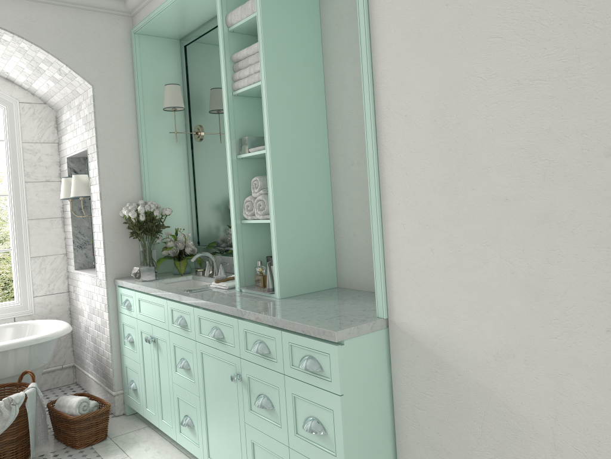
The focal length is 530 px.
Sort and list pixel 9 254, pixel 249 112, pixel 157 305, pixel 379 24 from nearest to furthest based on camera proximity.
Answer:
1. pixel 379 24
2. pixel 249 112
3. pixel 157 305
4. pixel 9 254

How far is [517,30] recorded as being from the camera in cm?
182

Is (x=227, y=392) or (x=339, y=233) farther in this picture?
(x=339, y=233)

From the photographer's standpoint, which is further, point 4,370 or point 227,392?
point 4,370

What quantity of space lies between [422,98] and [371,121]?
0.93 feet

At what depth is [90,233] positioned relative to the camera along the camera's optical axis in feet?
17.1

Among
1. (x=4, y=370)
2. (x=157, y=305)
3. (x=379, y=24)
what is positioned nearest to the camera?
(x=379, y=24)

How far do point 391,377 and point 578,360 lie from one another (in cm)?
89

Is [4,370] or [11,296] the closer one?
[4,370]

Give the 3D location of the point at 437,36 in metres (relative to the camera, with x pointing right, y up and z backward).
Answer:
(0.52, 0.67, -2.09)

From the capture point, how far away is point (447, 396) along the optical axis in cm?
215

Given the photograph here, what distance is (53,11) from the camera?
13.7 ft

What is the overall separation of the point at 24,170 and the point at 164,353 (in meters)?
2.64

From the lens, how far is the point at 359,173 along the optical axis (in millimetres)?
3080

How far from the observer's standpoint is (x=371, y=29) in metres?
2.36

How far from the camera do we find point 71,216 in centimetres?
511

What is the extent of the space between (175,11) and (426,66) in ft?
8.61

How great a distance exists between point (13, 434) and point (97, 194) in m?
1.85

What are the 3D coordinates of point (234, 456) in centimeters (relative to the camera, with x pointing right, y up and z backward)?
(-40, -140, -298)

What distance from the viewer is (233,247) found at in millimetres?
3402

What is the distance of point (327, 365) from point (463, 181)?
3.17 feet

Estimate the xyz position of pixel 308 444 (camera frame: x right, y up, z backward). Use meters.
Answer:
(0.01, -1.08, -2.41)

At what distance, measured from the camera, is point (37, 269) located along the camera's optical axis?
5.16 meters
